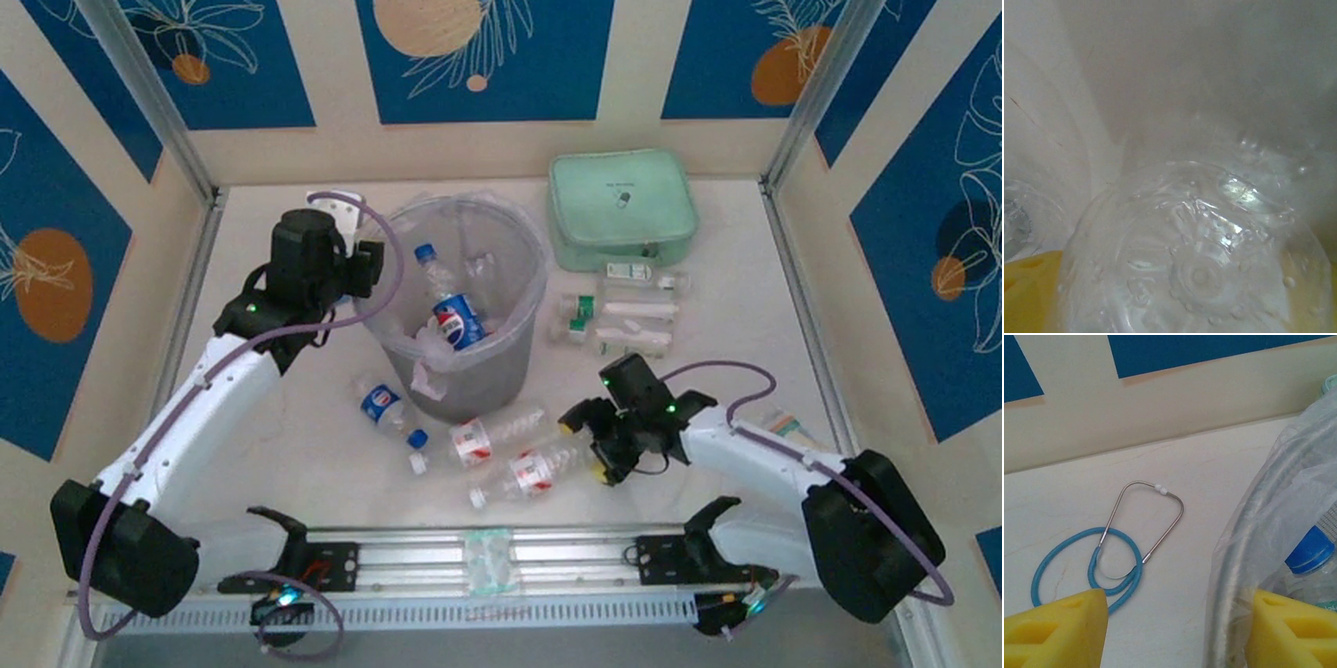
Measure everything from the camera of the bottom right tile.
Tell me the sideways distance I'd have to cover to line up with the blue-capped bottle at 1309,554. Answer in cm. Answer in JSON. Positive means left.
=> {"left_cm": -8.4}
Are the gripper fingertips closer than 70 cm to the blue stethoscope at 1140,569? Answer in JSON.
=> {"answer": true}
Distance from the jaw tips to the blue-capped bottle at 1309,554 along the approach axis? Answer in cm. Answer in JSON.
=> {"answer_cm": 6.6}
